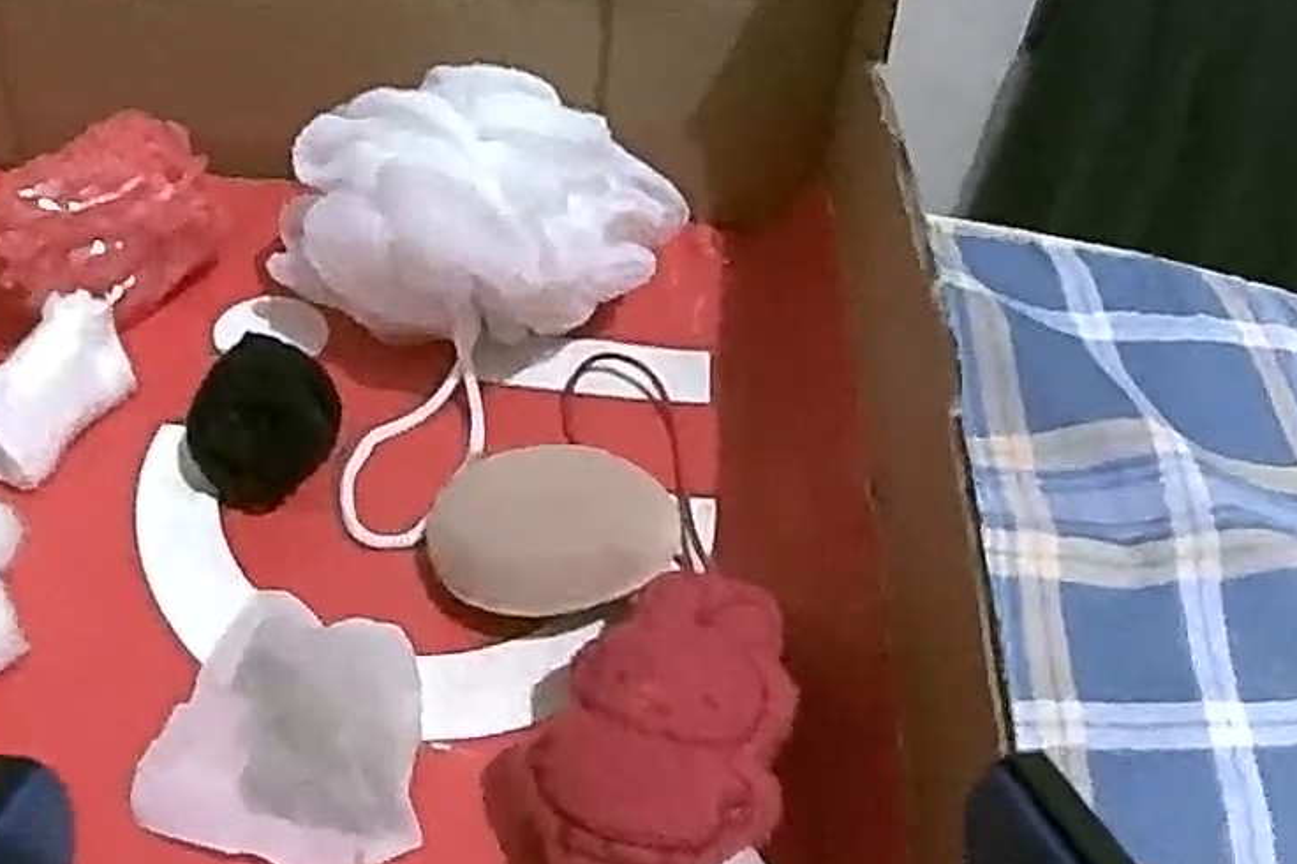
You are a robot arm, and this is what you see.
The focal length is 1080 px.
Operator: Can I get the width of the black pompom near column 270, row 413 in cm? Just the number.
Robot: 3.7
